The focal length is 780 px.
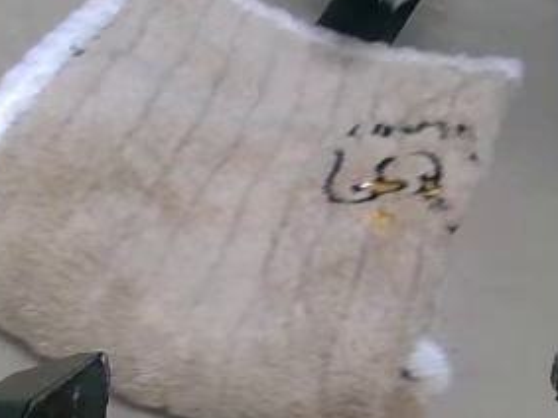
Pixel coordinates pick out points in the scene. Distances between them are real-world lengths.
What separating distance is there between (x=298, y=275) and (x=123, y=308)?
4.2cm

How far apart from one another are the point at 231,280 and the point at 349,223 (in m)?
0.034

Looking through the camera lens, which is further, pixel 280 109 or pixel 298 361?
pixel 280 109

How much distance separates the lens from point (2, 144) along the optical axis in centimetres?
19.4

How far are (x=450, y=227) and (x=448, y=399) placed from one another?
43mm

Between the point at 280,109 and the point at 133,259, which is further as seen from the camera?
the point at 280,109

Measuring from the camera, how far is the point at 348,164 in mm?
217

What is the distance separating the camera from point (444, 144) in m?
0.223

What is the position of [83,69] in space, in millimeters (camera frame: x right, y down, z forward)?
(-54, -38, 220)

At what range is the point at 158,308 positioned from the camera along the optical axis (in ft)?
0.576

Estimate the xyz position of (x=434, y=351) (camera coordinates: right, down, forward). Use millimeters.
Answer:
(37, 34, 182)

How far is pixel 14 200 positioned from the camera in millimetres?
186

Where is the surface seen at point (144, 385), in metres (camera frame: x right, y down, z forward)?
(-0.030, 0.039, 0.168)

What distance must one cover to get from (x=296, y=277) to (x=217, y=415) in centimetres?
3.9

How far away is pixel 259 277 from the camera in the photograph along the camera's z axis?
18.5 cm

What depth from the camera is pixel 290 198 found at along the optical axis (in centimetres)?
20.6

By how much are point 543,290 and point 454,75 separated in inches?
2.93

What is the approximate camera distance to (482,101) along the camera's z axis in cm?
24.2

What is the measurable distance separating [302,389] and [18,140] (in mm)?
94

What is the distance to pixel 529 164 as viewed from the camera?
27.4 cm
